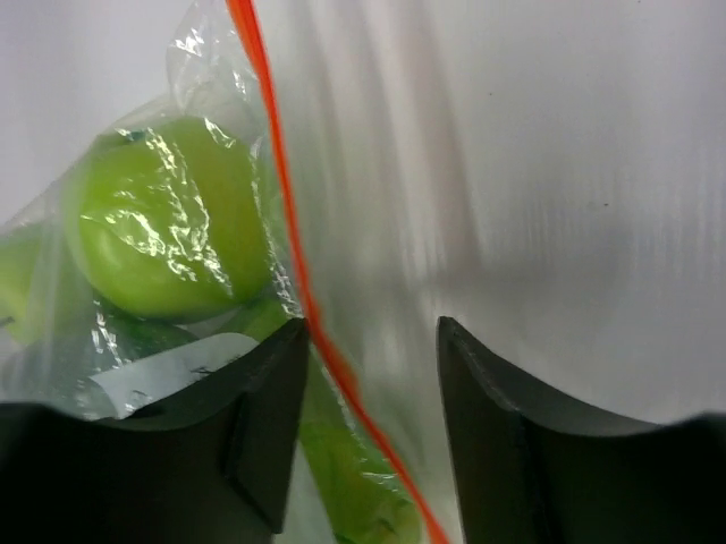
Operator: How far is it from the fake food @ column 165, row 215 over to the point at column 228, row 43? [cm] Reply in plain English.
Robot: Going straight from the fake food @ column 165, row 215 to the point at column 228, row 43 covers 10.3 centimeters.
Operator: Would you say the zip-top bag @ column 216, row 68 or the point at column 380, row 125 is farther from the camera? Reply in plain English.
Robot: Between the zip-top bag @ column 216, row 68 and the point at column 380, row 125, the one lying at greater depth is the zip-top bag @ column 216, row 68.
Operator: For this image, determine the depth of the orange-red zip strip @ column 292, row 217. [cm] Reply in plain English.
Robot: The camera sees the orange-red zip strip @ column 292, row 217 at a depth of 19.2 centimeters.
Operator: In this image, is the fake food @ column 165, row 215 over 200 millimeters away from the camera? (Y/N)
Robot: N.
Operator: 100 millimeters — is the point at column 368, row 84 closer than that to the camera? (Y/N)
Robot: N.
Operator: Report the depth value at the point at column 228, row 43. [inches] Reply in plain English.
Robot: Looking through the camera, the point at column 228, row 43 is about 7.9 inches away.
